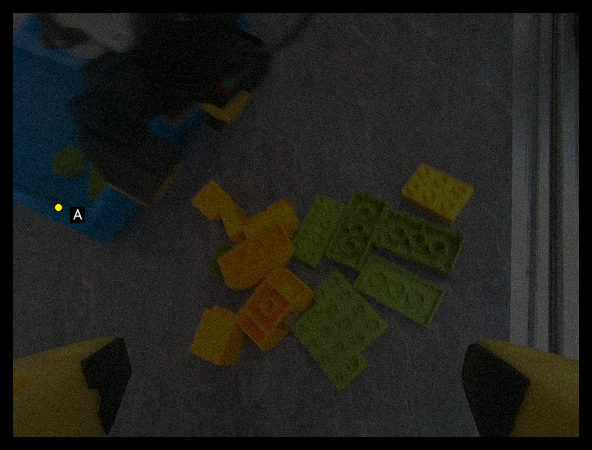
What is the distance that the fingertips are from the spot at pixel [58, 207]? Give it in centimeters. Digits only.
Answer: 35.9
